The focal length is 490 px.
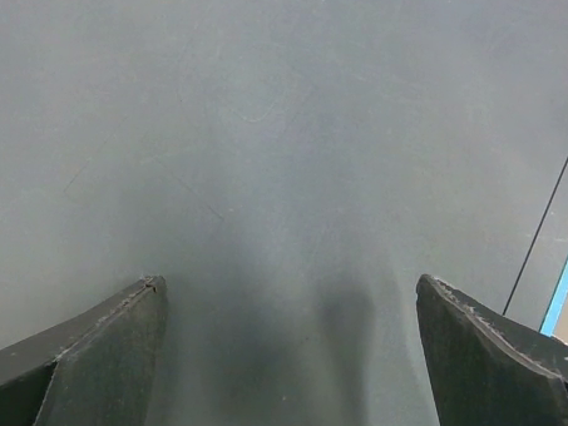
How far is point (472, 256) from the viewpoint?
0.179 meters

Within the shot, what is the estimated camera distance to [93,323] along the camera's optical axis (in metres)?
0.104

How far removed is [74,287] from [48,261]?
0.011m

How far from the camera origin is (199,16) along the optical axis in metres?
0.184

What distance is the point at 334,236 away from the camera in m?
0.170

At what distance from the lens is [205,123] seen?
172mm

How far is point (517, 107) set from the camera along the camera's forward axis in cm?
20.3

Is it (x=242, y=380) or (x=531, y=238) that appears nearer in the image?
(x=242, y=380)

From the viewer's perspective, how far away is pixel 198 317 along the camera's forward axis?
153 millimetres

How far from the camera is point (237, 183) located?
16.8cm

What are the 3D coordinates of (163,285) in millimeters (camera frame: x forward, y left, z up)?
(147, 36, -22)

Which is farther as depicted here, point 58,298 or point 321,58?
point 321,58

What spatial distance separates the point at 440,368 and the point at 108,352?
0.266 feet

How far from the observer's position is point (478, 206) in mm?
186

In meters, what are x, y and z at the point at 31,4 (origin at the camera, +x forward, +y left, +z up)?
(0.171, 0.088, 0.073)

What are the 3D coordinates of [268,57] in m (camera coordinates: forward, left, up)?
(0.185, 0.006, 0.059)

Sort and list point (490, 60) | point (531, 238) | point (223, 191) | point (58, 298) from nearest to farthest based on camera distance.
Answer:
point (58, 298) → point (223, 191) → point (531, 238) → point (490, 60)

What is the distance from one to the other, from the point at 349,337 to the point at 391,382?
0.020 m

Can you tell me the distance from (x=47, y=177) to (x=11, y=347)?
7.8 centimetres

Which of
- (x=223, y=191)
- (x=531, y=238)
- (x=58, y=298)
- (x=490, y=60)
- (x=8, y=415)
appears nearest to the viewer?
(x=8, y=415)

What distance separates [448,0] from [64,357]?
20.4cm

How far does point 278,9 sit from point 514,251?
0.130 m

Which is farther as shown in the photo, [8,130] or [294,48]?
[294,48]
